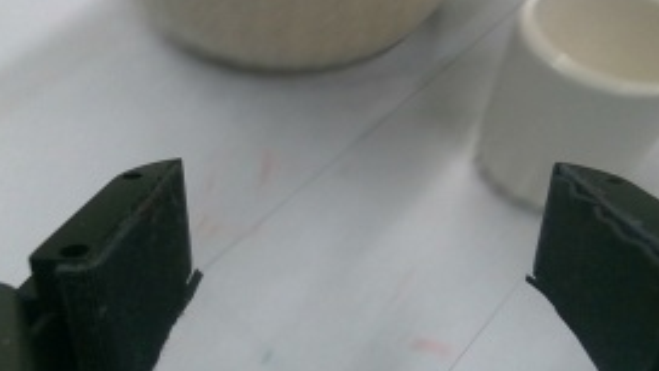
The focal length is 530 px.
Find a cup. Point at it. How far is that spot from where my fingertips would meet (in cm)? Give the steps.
Where the fingertips would meet: pixel (352, 222), depth: about 10.8 cm
Cup: pixel (609, 59), depth: about 20.5 cm
Forward = object depth - fingertip depth = 20.5 - 10.8 = 9.7 cm
Right of the fingertips: about 10.5 cm
Down from the fingertips: about -6.8 cm
Total distance = sqrt(forward^2 + right^2 + down^2) = sqrt(9.7^2 + 10.5^2 + (-6.8)^2) = 15.8 cm
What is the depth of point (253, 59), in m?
0.239
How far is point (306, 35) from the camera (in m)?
0.224
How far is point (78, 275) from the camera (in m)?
0.075
